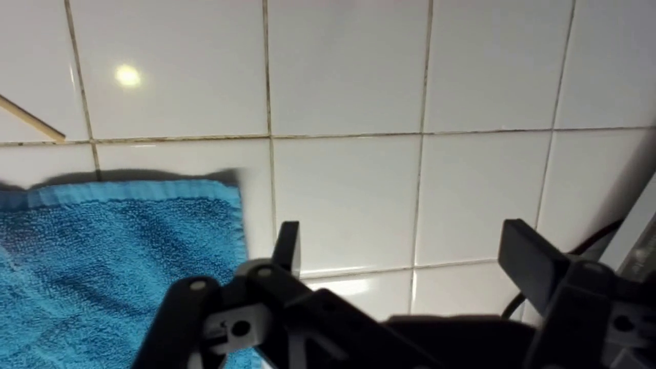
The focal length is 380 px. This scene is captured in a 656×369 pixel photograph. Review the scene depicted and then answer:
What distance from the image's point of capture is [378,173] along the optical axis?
28.2cm

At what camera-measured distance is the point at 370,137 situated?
27.2 centimetres

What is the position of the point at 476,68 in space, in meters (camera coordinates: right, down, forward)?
(0.105, -0.086, 0.271)

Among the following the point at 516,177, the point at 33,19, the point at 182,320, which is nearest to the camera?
the point at 182,320

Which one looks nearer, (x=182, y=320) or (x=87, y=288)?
(x=182, y=320)

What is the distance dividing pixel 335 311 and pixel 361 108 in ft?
0.64

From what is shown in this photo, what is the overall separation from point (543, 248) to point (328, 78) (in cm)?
17.3

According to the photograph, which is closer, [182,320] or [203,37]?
[182,320]

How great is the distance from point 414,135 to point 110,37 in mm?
207

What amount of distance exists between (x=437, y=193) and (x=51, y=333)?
0.979ft

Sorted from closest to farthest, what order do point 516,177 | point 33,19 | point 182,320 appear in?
point 182,320
point 33,19
point 516,177

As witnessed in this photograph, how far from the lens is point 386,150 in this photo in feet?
0.91

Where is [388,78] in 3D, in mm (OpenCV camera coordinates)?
(40, -76, 262)

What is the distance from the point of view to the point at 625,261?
0.31 meters

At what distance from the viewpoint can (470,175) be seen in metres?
0.30

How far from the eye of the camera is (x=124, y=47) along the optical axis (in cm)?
22.7

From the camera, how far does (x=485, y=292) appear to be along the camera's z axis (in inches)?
13.16

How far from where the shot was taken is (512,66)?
276 mm

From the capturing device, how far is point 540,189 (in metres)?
0.31

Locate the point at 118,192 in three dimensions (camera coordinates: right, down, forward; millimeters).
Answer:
(-139, 4, 246)

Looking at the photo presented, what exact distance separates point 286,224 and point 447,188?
7.15 inches

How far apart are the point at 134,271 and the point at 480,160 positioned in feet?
0.88

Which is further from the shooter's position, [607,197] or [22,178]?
[607,197]
